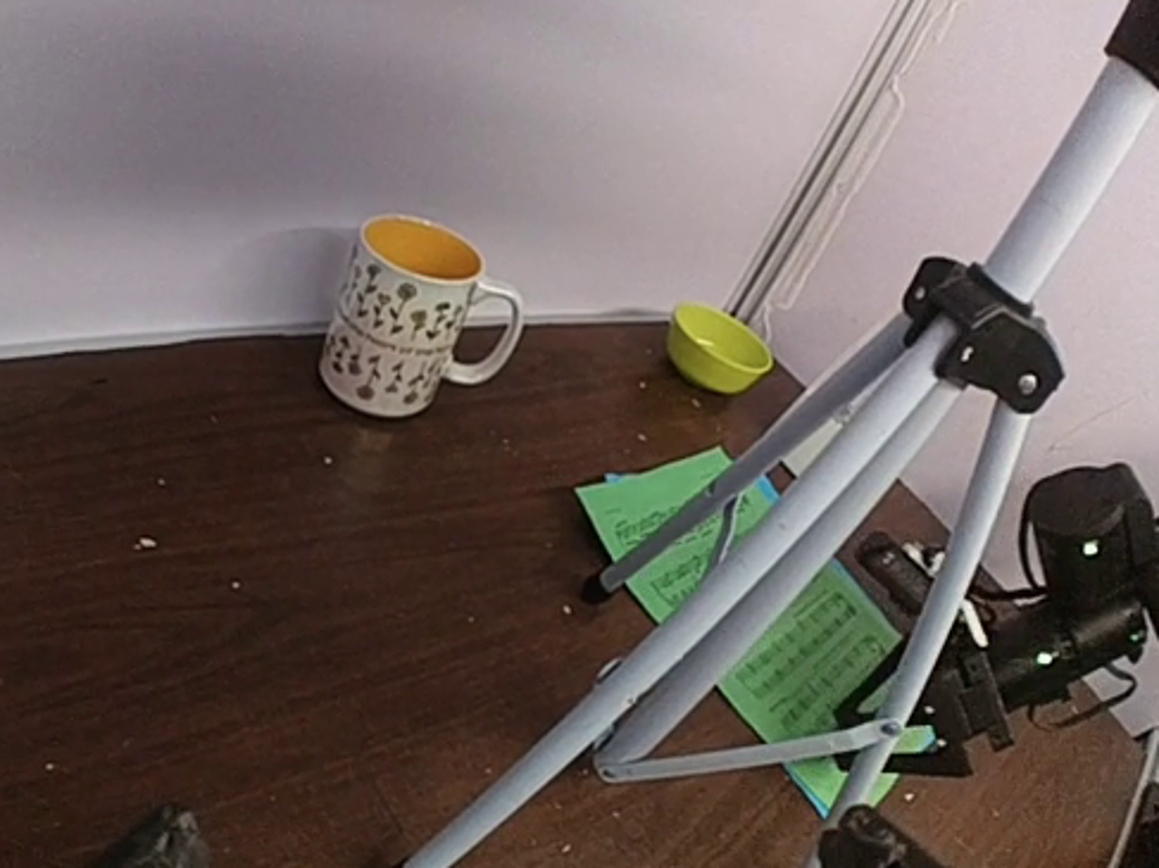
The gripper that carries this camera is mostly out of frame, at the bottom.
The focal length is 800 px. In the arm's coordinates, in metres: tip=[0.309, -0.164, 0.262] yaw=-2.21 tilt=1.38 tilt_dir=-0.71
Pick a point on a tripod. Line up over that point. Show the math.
Tripod: at (967, 326)
Going straight down, the gripper lands: below the image
Gap right in the image ≈ 0.118 m
Gap up in the image ≈ 0.140 m
Image right, in the arm's axes = (cos(yaw), sin(yaw)) = (cos(-2.21), sin(-2.21)) = (-0.597, -0.803)
Image up, in the arm's axes = (-sin(yaw), cos(yaw)) = (0.803, -0.597)
Move = gap right * image right + gap up * image up = 0.118 * (-0.597, -0.803) + 0.140 * (0.803, -0.597) = (0.042, -0.178) m
Goal = tip + move = (0.309, -0.164) + (0.042, -0.178) = (0.351, -0.342) m
Length of the move = sqrt(0.042^2 + (-0.178)^2) = 0.183 m
Lined up before the move (within 0.02 m)? 0.183 >= 0.02, so no
